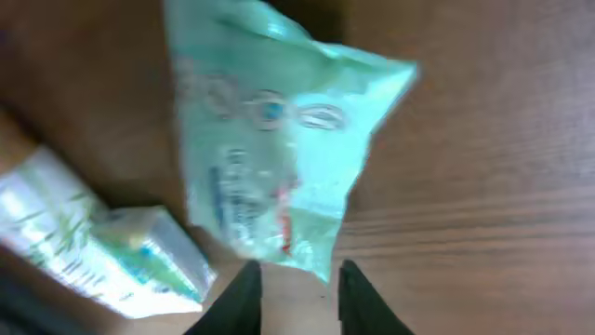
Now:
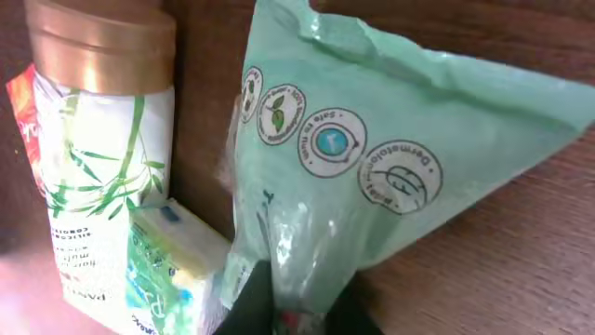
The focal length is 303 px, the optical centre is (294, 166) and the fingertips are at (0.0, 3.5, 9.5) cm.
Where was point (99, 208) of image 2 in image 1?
[70, 244]
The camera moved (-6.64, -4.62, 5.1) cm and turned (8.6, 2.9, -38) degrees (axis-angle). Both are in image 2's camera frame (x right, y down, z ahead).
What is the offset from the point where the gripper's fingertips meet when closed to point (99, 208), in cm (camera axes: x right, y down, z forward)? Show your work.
In image 1: (70, 244)
Lens distortion: small
Corrected for the turn = (70, 244) rotated by (-8.6, -2.9, 38) degrees = (28, 123)
Shift in y = 123 - 208 = -85 px
Pixels from centre = 123 - 166 = -43 px
Depth = (focal length * move down - pixels from centre * move ahead) / shift = (303 * (-4.62) - (-43) * 5.1) / (-85) = (-1399.86 - (-219.3)) / (-85) = -1180.56 / (-85) = 13.9 cm
Right of the camera ~ -9.1 cm
Down from the camera ~ 2.0 cm
Offset = (right, down, depth) - fingertips = (-9.1, 2.0, 13.9) - (0.0, 3.5, 9.5) = (-9.1, -1.5, 4.4) cm
Is that point where the fingertips would close? no
